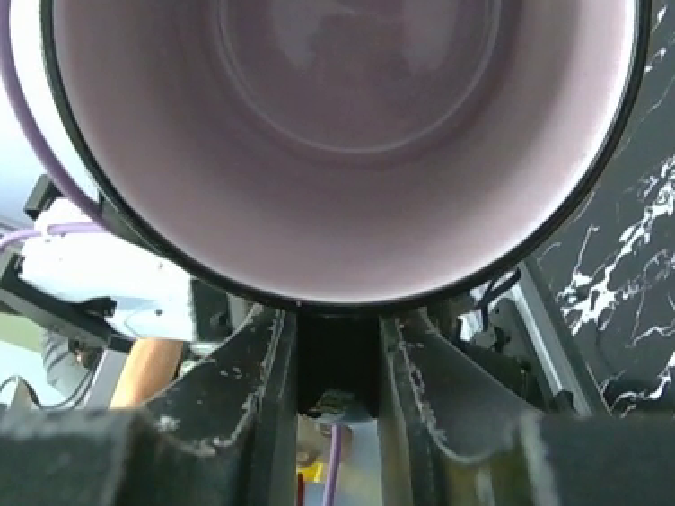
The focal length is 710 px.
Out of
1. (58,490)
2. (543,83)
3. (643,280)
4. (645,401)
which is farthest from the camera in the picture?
(643,280)

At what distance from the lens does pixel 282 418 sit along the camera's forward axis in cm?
8.4

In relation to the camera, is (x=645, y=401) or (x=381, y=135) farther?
(x=645, y=401)

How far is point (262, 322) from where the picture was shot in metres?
0.113

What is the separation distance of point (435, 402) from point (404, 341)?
22 mm

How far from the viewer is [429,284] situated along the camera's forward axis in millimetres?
104

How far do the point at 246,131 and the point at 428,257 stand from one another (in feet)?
0.144

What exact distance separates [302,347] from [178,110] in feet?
0.145

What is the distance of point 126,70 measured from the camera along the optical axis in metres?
0.104

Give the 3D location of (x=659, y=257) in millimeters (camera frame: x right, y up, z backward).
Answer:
(221, -3, -480)

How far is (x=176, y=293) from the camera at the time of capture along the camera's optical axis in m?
0.453

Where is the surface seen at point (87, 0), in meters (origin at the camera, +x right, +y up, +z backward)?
(-0.035, 0.035, -0.095)

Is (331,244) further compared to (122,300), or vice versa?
(122,300)

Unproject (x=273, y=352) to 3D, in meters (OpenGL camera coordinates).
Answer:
(-0.009, -0.014, -0.100)

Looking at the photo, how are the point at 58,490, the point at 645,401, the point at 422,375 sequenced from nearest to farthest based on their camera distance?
the point at 58,490 → the point at 422,375 → the point at 645,401

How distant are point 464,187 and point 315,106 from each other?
0.113ft

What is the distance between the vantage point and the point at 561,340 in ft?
1.810

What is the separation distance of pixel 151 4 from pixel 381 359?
67mm

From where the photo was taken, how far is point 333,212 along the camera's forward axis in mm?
123

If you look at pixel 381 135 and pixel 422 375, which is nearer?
pixel 422 375

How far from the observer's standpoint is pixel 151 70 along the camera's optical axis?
111mm

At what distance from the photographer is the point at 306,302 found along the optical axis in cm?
10.3

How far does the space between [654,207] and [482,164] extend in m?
0.434
